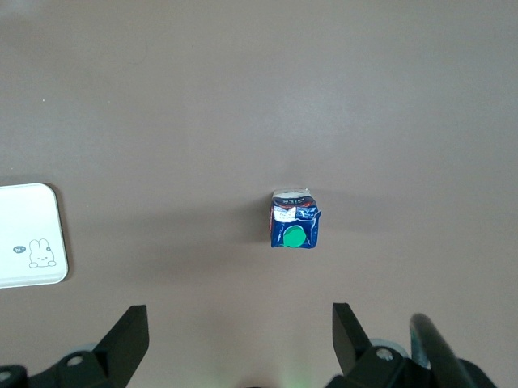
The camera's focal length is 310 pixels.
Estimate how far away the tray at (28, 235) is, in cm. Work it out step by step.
Actual size ≈ 22.2 cm
Opposite edges: (26, 184), (35, 285)
Size in pixels = √((35 - 26)² + (285 - 184)²) = 101 px
Depth = focal length × actual size / size in pixels = 310 × 22.2 / 101 = 68.1 cm
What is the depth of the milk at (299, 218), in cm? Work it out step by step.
Actual size ≈ 7.2 cm
Opposite edges: (270, 217), (319, 219)
Size in pixels = √((319 - 270)² + (219 - 217)²) = 49 px
Depth = focal length × actual size / size in pixels = 310 × 7.2 / 49 = 45.6 cm
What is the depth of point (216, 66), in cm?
62.6
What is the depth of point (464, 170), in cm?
64.4
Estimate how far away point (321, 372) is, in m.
0.707
